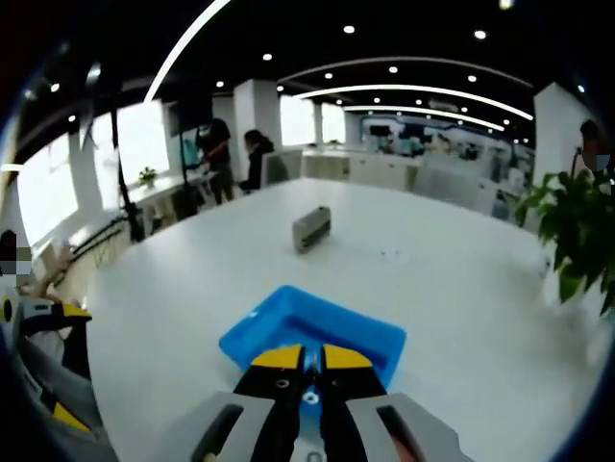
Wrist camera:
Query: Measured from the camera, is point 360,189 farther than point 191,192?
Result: No
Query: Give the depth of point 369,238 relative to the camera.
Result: Measured from the camera, point 369,238 is 48.4 centimetres away.
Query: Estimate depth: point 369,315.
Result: The distance from the camera to point 369,315 comes out to 27.9 centimetres.
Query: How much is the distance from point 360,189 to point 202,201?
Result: Between point 360,189 and point 202,201, the distance is 186.2 centimetres.
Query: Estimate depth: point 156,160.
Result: The z-distance from the camera to point 156,160 is 286.3 centimetres.
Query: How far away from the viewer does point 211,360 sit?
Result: Along the camera's viewing axis, point 211,360 is 21.2 centimetres out.
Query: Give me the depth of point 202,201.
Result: In this image, the depth of point 202,201 is roughly 203.7 centimetres.
